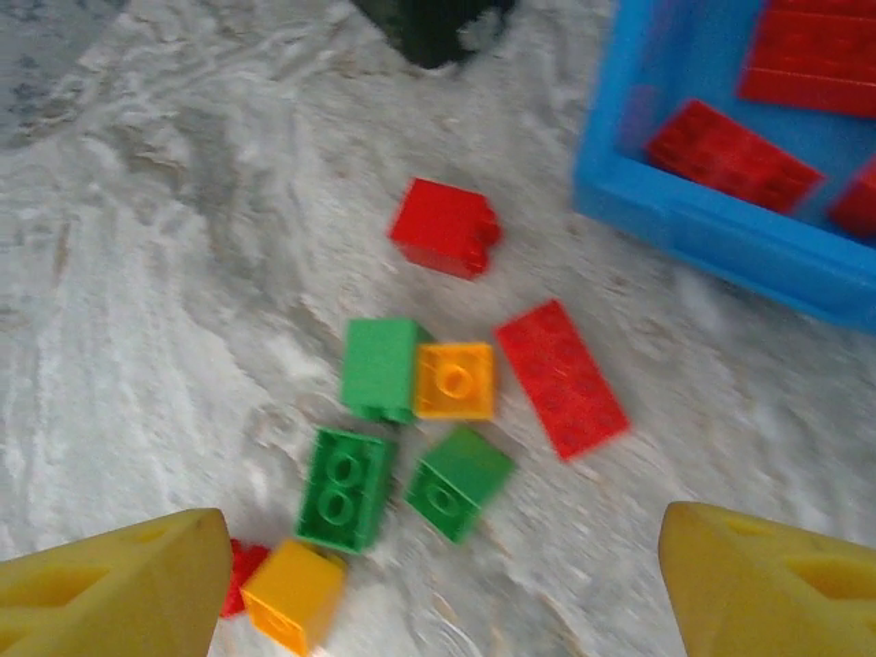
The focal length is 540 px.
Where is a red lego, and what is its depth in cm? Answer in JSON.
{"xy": [579, 411], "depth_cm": 21.8}
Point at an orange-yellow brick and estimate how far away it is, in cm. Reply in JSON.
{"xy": [455, 372], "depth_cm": 23.4}
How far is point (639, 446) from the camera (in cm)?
22.6
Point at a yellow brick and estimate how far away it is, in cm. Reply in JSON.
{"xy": [293, 594], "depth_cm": 22.1}
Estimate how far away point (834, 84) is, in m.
0.225
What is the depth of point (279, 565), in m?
0.230
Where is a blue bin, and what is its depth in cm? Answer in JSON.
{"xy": [676, 51], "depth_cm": 21.9}
